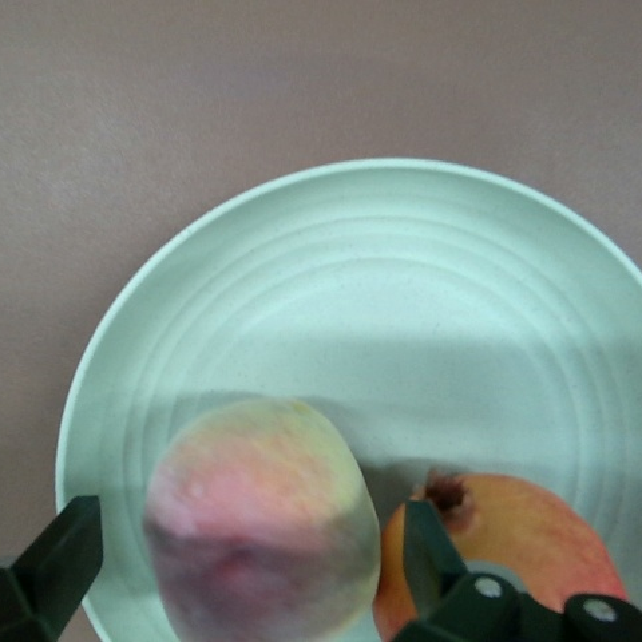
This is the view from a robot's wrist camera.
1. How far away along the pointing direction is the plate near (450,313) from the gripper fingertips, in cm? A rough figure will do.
4 centimetres
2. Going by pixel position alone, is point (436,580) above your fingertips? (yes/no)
no
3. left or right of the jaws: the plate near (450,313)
right
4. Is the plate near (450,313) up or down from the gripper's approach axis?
up
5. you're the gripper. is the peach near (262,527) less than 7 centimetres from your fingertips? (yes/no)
yes
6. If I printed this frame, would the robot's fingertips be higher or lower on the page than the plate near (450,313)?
lower
